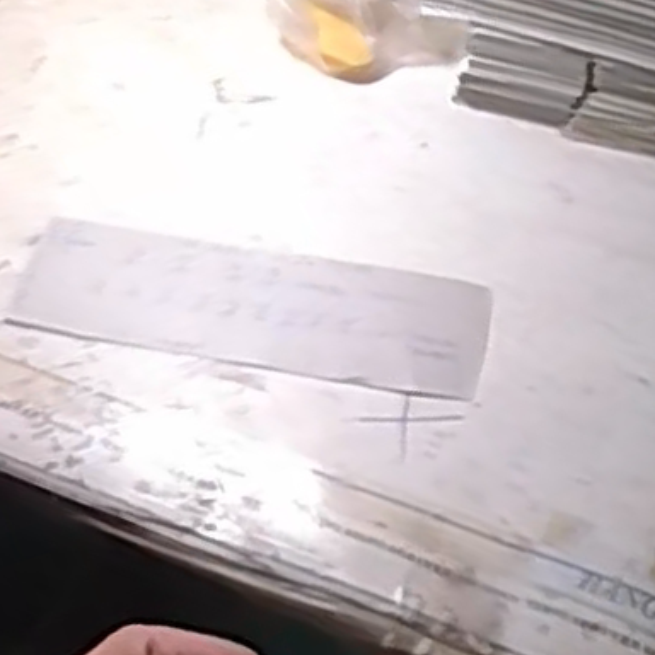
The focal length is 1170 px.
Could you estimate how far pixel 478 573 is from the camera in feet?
2.293

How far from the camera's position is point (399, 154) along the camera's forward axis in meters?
0.897

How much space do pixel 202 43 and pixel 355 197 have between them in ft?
0.667

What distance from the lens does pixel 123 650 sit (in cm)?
48.6

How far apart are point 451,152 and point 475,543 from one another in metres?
0.325

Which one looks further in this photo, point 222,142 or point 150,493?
point 222,142

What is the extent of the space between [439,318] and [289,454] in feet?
0.466

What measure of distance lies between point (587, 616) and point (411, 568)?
105 millimetres

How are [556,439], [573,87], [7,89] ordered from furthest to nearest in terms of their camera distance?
[7,89] → [573,87] → [556,439]

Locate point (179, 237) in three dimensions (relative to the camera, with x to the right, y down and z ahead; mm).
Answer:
(-106, -66, 857)

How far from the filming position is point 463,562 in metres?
0.703

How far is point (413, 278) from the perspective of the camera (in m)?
0.826

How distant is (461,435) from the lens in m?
0.753

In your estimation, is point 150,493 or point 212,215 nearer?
point 150,493

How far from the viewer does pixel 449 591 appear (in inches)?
27.32

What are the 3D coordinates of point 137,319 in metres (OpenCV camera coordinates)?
(-0.130, -0.006, 0.822)

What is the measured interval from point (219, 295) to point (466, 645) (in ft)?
0.965

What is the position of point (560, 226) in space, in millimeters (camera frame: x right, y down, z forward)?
(171, -74, 845)

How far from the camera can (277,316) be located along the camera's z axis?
81.4 cm

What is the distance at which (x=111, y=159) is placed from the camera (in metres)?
0.908

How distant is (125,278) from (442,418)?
248 millimetres

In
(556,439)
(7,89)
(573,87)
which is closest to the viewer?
(556,439)

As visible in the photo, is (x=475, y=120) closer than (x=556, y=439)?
No
